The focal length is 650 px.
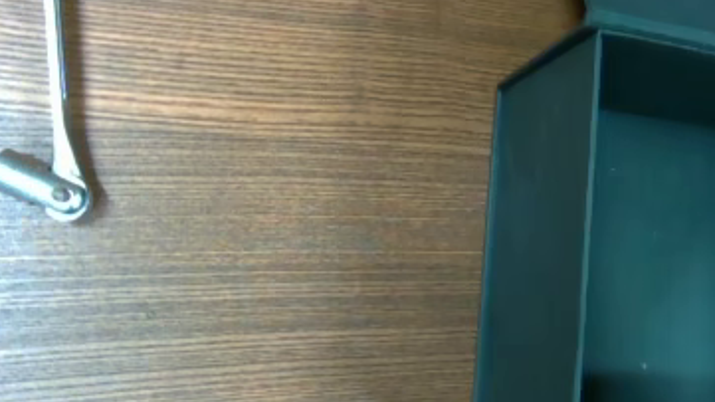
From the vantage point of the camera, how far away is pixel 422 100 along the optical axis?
29.3 centimetres

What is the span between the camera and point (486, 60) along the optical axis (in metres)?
0.30

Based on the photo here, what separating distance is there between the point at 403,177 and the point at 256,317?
3.47 inches

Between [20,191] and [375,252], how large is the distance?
0.14 meters

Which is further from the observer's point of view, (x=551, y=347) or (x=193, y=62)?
(x=193, y=62)

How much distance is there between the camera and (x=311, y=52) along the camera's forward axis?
0.938 feet

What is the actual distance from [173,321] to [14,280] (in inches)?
2.40

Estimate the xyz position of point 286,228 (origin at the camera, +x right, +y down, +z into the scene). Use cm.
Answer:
(-3.0, 1.2, 27.7)

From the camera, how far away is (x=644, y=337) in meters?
0.30

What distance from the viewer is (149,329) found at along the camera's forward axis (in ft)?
0.86

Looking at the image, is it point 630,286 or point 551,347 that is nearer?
point 551,347

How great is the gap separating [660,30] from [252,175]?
168mm

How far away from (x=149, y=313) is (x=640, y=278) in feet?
0.74

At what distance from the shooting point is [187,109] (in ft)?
0.90

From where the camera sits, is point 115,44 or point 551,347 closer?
point 551,347

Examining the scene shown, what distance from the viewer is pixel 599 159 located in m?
0.30

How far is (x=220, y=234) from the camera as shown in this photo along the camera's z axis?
0.27 metres

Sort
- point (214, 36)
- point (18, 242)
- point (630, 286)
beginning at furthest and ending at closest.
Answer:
point (630, 286) → point (214, 36) → point (18, 242)

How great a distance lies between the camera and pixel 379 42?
29.2 cm

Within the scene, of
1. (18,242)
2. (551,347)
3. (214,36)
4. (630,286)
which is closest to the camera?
(551,347)

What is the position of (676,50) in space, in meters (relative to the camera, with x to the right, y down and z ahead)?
(0.119, -0.056, 0.235)

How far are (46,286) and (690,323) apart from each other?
29.4cm

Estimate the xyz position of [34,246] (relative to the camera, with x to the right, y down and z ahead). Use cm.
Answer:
(-12.5, 1.8, 25.8)
